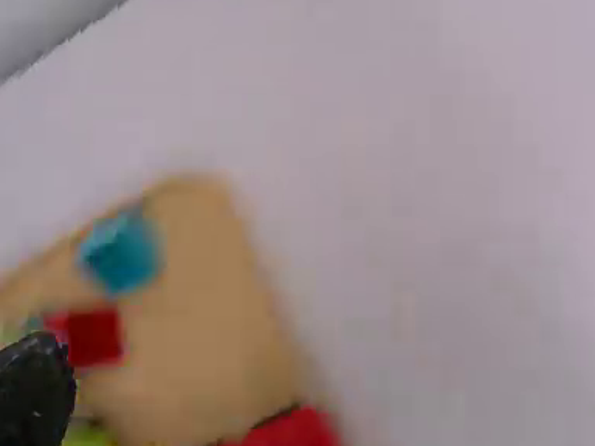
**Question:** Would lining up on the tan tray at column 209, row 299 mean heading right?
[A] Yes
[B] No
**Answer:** B

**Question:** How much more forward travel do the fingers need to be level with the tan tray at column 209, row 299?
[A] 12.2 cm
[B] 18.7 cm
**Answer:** B

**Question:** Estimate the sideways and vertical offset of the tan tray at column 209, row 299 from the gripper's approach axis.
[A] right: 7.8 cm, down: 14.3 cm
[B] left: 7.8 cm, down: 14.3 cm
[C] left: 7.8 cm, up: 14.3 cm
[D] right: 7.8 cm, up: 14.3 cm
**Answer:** B

